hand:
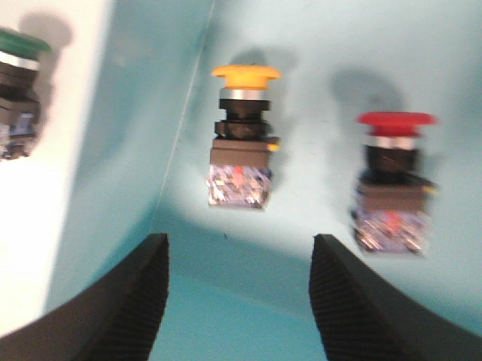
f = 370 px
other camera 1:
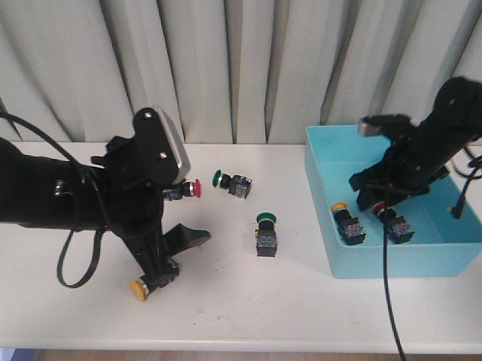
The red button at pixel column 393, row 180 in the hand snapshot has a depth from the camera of 7.7 in.
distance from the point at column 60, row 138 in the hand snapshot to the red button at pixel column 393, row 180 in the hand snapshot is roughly 8.2 in
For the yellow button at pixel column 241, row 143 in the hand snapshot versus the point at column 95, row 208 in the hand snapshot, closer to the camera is the point at column 95, row 208 in the hand snapshot.
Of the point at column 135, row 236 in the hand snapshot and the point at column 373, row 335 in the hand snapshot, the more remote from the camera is the point at column 135, row 236 in the hand snapshot.
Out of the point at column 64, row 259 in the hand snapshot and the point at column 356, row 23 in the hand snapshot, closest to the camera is the point at column 64, row 259 in the hand snapshot.
